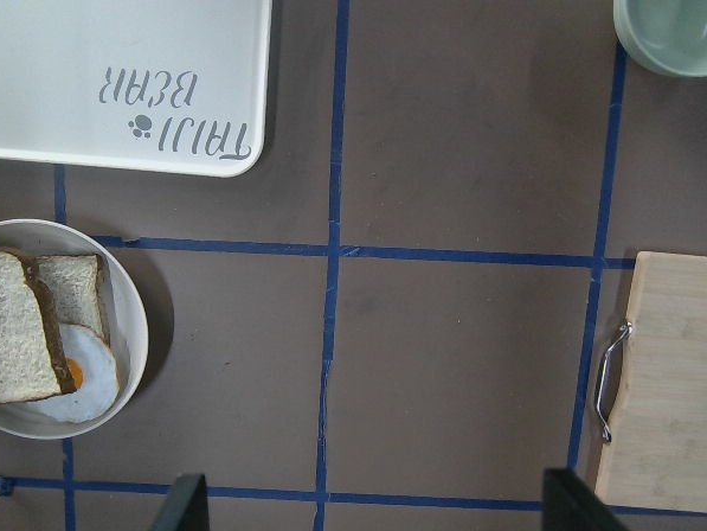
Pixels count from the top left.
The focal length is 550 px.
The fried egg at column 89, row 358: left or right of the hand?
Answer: left
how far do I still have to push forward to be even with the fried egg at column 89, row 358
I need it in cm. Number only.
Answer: 32.5
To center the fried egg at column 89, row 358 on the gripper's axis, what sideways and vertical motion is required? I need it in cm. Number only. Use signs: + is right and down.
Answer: (-22.7, 4.4)
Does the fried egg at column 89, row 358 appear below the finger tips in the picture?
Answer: no
